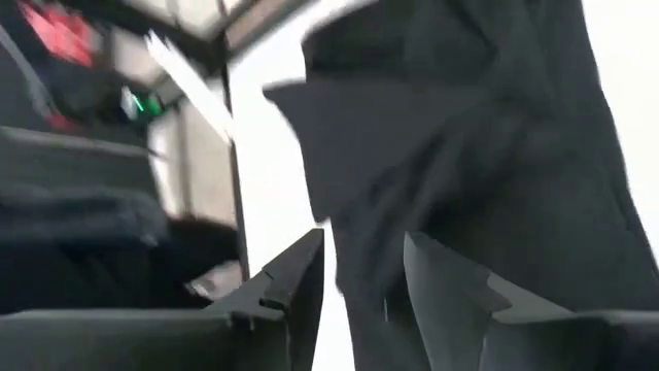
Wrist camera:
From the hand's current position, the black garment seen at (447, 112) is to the right.
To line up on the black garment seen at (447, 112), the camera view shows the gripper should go up.
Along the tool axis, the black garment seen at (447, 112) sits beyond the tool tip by 18 cm.
